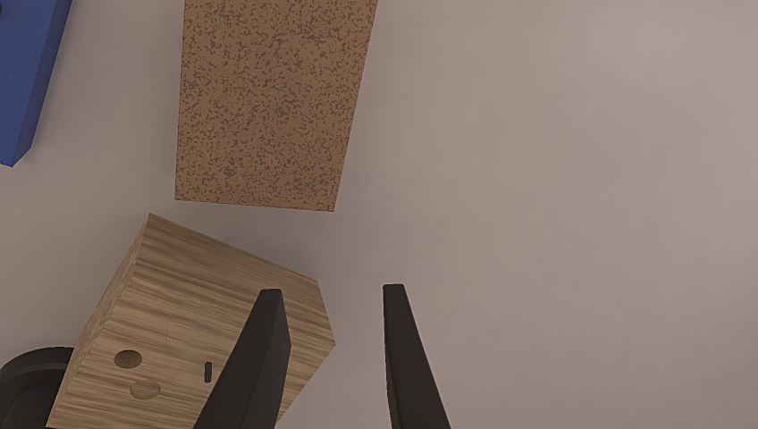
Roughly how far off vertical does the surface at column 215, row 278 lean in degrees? 0
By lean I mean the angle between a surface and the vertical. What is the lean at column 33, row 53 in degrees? 90
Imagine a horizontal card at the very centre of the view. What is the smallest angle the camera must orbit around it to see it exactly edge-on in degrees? 57
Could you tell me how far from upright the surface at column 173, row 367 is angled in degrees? 90
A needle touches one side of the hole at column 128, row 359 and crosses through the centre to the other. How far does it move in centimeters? 1.6
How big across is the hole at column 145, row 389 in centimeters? 1.8
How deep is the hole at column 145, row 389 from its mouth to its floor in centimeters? 0.4
